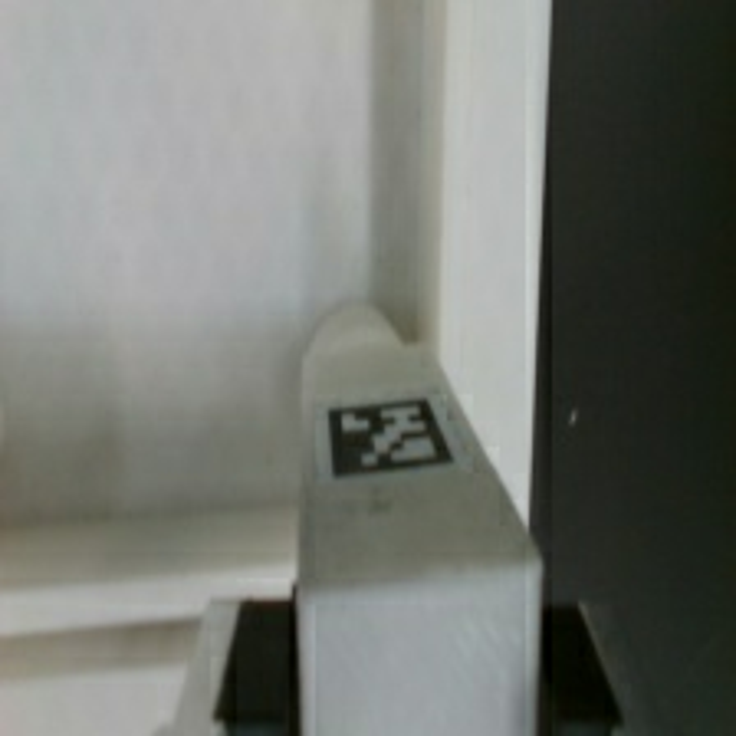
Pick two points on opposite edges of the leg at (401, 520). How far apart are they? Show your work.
Actual size ≈ 2.8 cm
Edges: (300, 520), (520, 520)
Size in the image = 520 - 300 = 220 px
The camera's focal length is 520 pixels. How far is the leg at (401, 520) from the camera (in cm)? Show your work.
Depth = focal length * actual size / size in the image = 520 * 2.8 / 220 = 6.6 cm
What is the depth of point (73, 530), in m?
0.14
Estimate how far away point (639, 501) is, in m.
0.18
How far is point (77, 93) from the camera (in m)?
0.14
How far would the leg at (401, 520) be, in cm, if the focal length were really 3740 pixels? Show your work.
Depth = focal length * actual size / size in the image = 3740 * 2.8 / 220 = 47.6 cm
